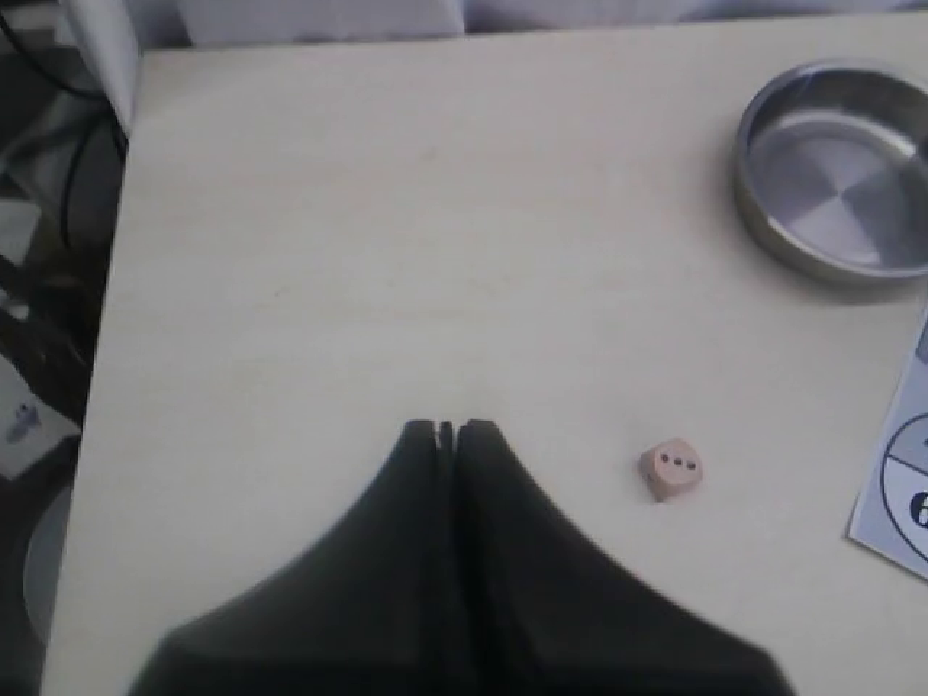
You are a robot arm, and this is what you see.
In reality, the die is 0.037 meters wide.
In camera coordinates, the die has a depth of 0.450 meters.
